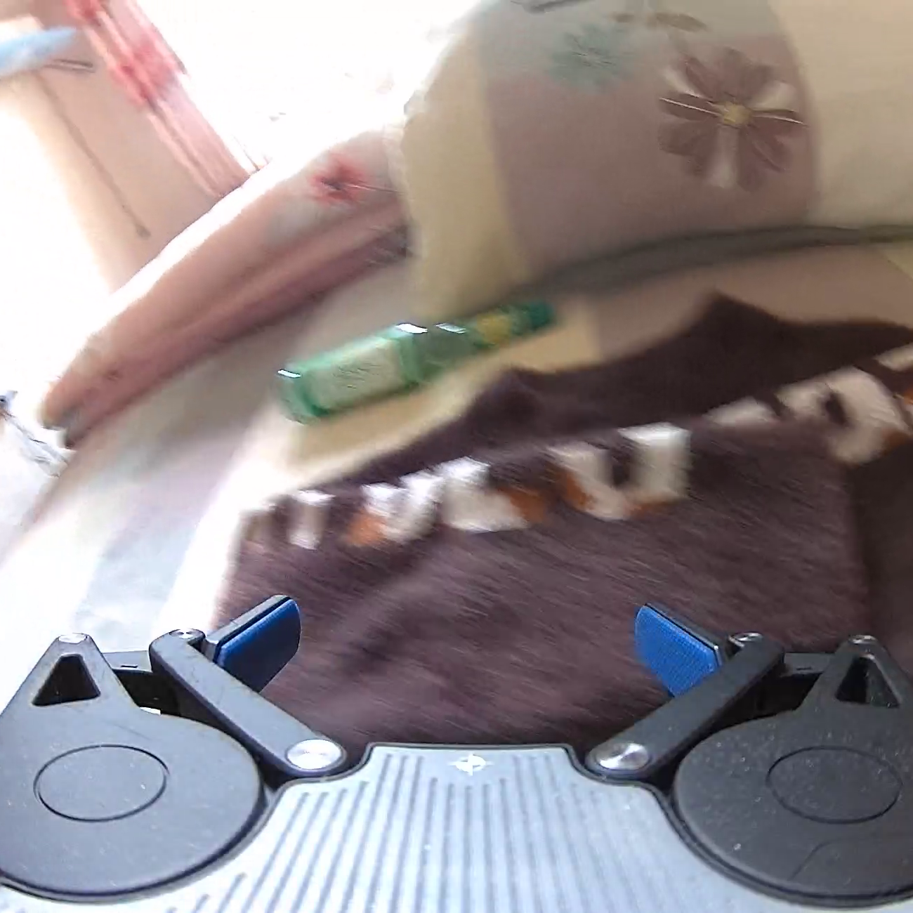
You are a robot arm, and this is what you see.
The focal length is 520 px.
**Question:** How wide does the hand have to open to take the bottle? Roughly is fine.
**Answer:** 5 cm

**Question:** The bottle is how far from the camera? Roughly is fine.
**Answer:** 41 cm

**Question:** Distance between the bottle seen at (x=388, y=362) and the large flowered pillow seen at (x=572, y=131) please
Roughly is fine.
**Answer:** 23 cm

